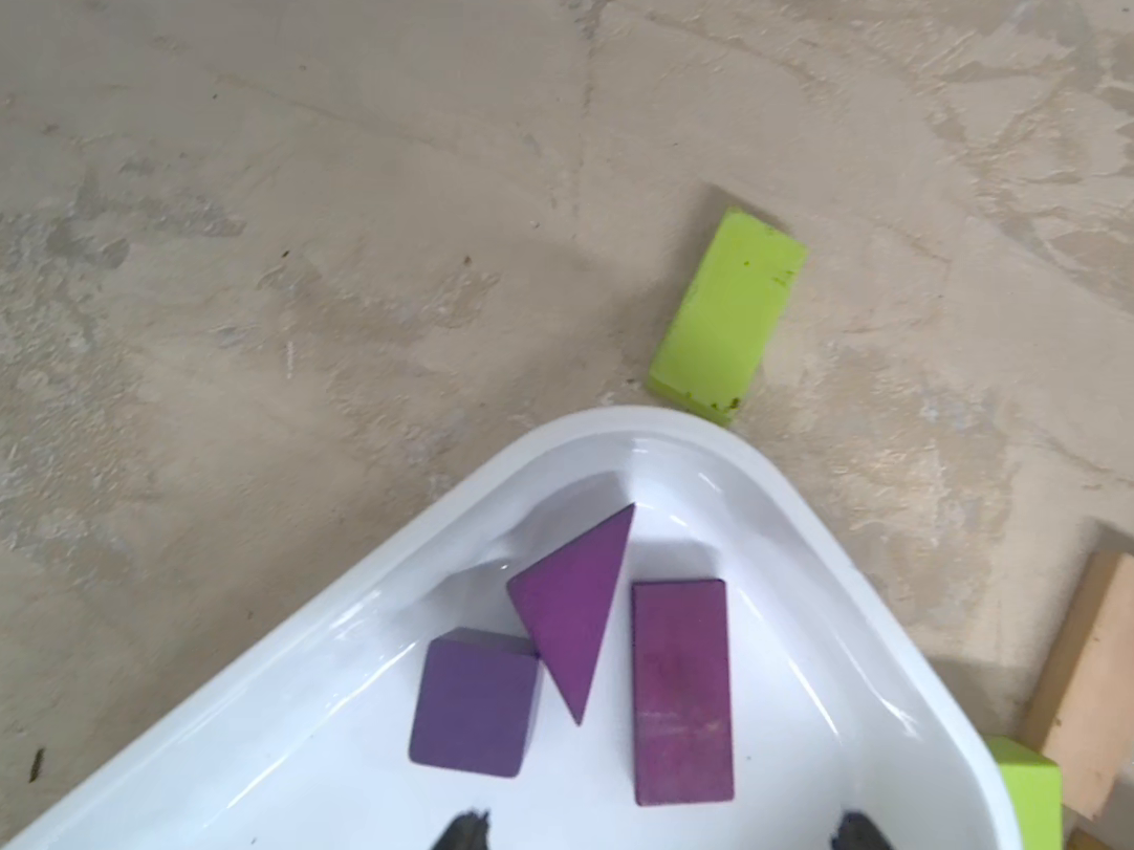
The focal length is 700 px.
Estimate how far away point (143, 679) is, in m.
0.21
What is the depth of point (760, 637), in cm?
21.9
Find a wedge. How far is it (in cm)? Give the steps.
Location: (576, 595)
Endpoints: (508, 588), (609, 614)
Size in pixels = sqrt((609 - 508)^2 + (614 - 588)^2) = 104 px
Physical size: about 2.7 cm
Depth = focal length * physical size / size in pixels = 700 * 2.7 / 104 = 18.2 cm
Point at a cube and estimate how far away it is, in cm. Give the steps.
Location: (474, 703)
Endpoints: (418, 691), (530, 712)
Size in pixels = sqrt((530 - 418)^2 + (712 - 691)^2) = 114 px
Physical size: about 2.9 cm
Depth = focal length * physical size / size in pixels = 700 * 2.9 / 114 = 17.8 cm
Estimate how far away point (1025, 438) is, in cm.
23.5
